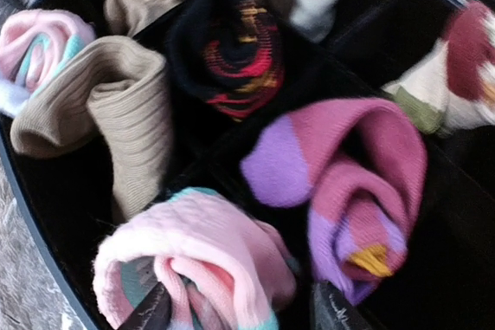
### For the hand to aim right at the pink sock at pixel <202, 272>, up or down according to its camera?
Move the hand up.

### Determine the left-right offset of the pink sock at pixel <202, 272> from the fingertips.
About 1.2cm left, I think.

